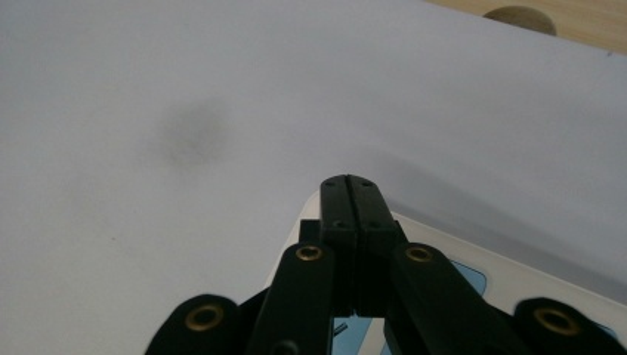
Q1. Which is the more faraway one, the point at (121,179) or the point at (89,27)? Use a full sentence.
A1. Of the point at (121,179) and the point at (89,27), the more remote from the camera is the point at (89,27).

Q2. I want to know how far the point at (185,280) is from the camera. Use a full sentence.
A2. In camera coordinates, the point at (185,280) has a depth of 187 millimetres.

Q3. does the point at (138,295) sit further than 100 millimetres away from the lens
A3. yes

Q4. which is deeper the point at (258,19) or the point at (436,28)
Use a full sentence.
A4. For the point at (258,19) versus the point at (436,28), the deeper object is the point at (258,19).

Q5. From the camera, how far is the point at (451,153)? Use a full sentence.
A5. In camera coordinates, the point at (451,153) has a depth of 173 millimetres.

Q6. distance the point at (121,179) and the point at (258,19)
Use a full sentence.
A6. The vector from the point at (121,179) to the point at (258,19) has a length of 155 millimetres.

